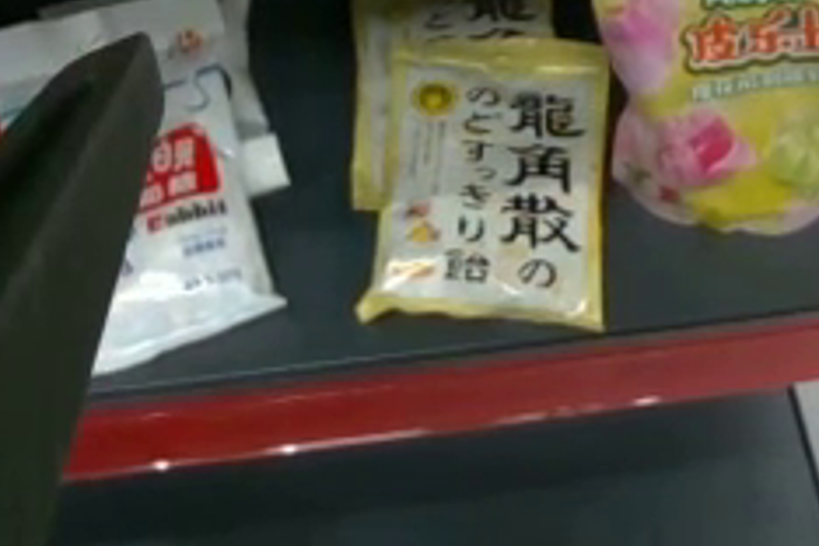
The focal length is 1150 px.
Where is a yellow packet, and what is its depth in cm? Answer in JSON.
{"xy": [491, 218], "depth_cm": 64.0}
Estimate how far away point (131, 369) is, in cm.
60.8
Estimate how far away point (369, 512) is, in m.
0.965
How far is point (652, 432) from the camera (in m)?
1.000
